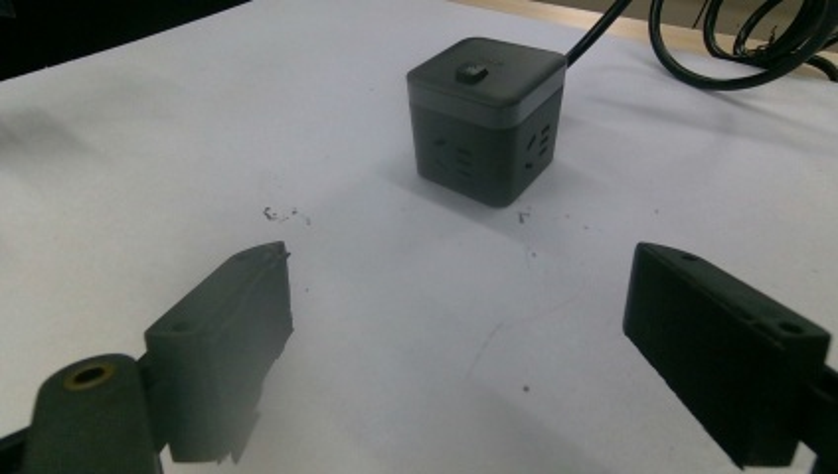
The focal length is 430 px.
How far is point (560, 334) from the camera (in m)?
0.161
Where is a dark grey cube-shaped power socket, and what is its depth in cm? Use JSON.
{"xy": [487, 87], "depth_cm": 18.4}
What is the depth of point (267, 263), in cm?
8.6
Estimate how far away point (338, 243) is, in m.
0.207
